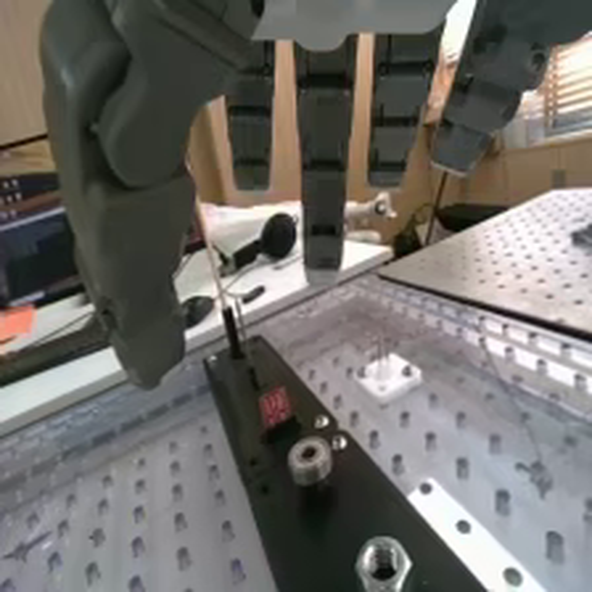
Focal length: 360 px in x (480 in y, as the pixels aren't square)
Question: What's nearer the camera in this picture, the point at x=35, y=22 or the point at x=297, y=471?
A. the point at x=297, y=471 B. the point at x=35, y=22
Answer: A.

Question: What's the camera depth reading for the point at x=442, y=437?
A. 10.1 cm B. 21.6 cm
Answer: B.

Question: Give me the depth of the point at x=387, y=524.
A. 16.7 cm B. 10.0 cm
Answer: A.

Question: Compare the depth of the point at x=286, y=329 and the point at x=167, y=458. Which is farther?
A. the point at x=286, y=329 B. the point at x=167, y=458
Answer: A.

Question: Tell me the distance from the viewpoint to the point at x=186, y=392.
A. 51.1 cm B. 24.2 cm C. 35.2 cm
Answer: C.

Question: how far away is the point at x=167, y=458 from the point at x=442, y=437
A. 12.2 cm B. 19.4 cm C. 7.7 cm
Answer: B.

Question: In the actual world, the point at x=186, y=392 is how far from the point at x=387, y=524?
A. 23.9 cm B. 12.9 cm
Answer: A.

